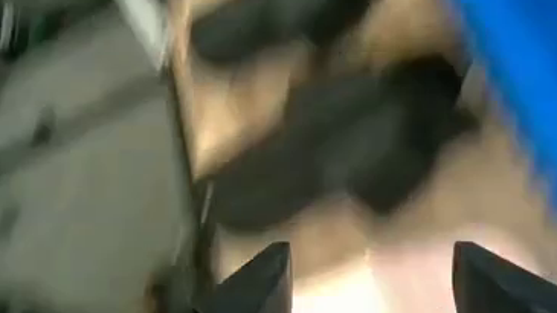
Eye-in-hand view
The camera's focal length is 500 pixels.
Can you see whether the point at column 258, row 238 or the point at column 338, row 96 is farther from the camera? Answer in JSON.
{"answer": "point at column 258, row 238"}
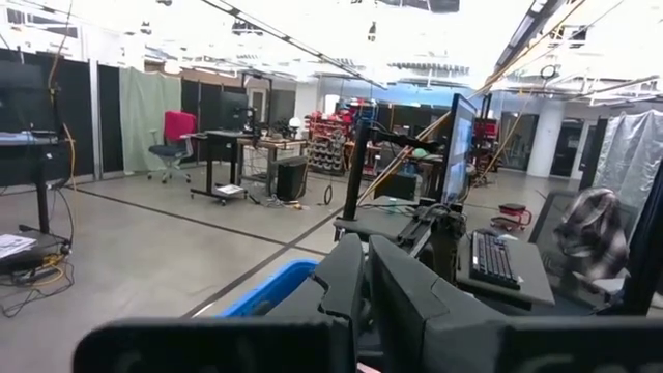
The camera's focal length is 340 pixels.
Can you see whether the point at column 406, row 206 or the point at column 126, row 232 is farther from the camera? Answer in JSON.
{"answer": "point at column 126, row 232"}
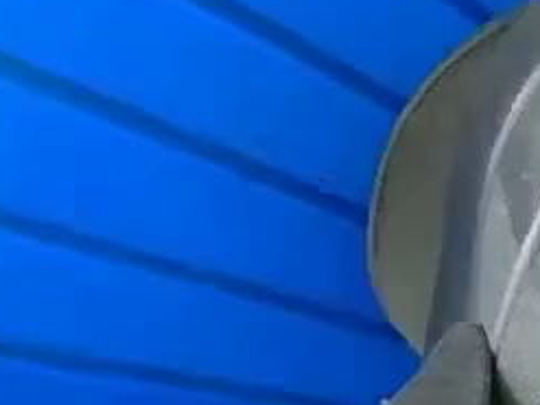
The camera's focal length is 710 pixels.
Can you see whether the point at column 490, row 171 or the point at column 366, row 97 is farther from the camera? Answer in JSON.
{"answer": "point at column 366, row 97"}
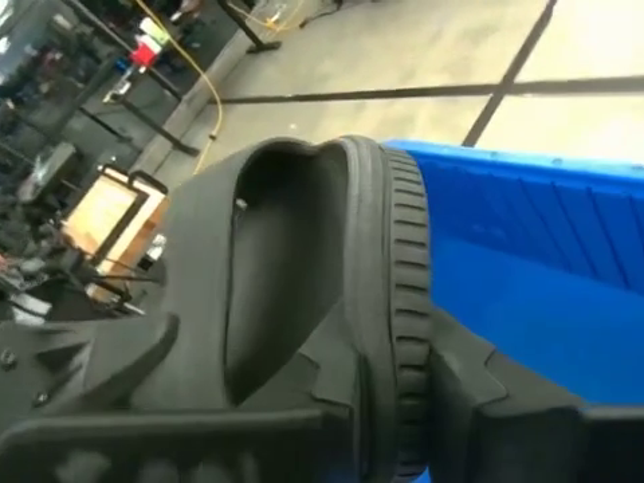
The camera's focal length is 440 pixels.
Can you see whether the point at column 285, row 285 or the point at column 495, row 87 is farther from the camera? Answer in JSON.
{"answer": "point at column 495, row 87"}
